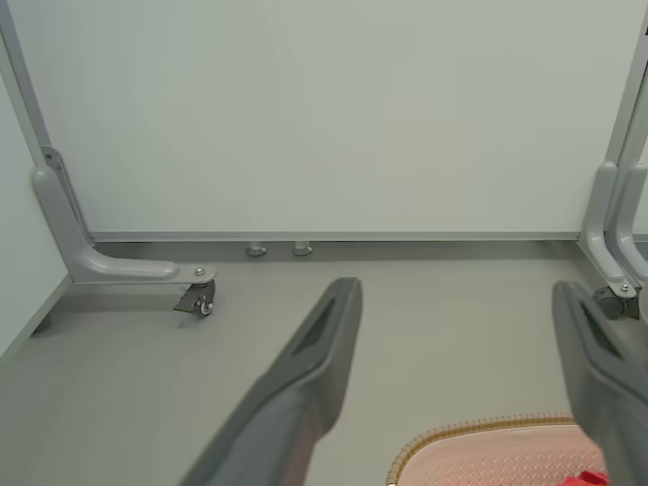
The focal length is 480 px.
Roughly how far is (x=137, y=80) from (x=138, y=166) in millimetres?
141

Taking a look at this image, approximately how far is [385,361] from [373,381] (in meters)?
0.04

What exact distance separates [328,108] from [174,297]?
0.42 metres

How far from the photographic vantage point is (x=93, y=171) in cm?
88.1

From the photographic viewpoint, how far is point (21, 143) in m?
0.72

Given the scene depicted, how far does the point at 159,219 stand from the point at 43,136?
7.99 inches

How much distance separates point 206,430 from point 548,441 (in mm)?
441

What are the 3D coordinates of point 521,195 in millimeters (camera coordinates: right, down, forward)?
(373, -93, 862)

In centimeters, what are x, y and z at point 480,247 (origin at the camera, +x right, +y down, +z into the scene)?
(33.7, 0.8, 99.6)

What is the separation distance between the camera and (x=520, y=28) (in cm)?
71.9

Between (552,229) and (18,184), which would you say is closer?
(18,184)

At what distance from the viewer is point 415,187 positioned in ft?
2.85

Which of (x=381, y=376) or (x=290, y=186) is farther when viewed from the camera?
(x=290, y=186)

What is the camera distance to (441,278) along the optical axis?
91.2cm

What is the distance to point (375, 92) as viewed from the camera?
0.79 m

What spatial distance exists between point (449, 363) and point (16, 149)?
2.166ft

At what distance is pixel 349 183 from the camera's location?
0.87m

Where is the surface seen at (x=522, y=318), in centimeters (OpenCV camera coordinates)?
(34.9, 13.4, 79.4)

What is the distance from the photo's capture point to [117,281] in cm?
82.6

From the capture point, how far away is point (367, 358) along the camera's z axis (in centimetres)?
74.5

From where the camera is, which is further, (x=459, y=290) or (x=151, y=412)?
(x=459, y=290)
